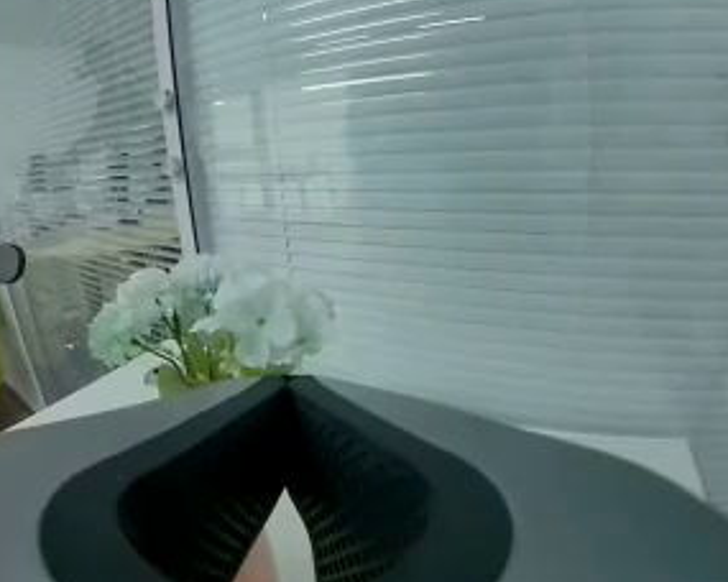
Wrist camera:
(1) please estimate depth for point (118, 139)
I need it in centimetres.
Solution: Approx. 57.4 cm
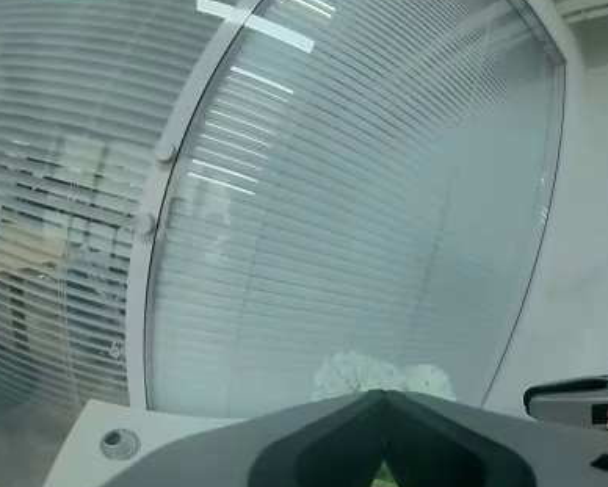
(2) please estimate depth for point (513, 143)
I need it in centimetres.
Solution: Approx. 52.6 cm
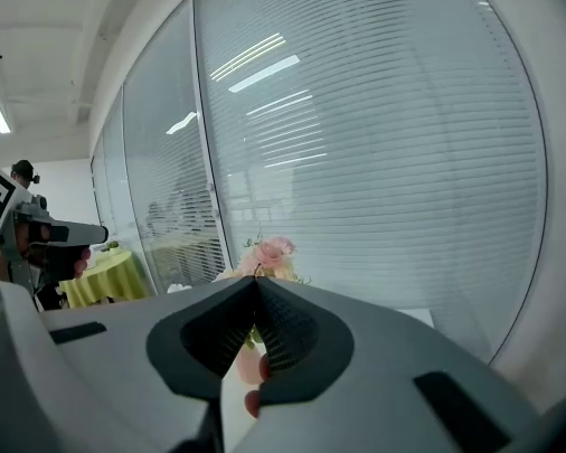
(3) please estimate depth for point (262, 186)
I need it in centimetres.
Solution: Approx. 53.9 cm
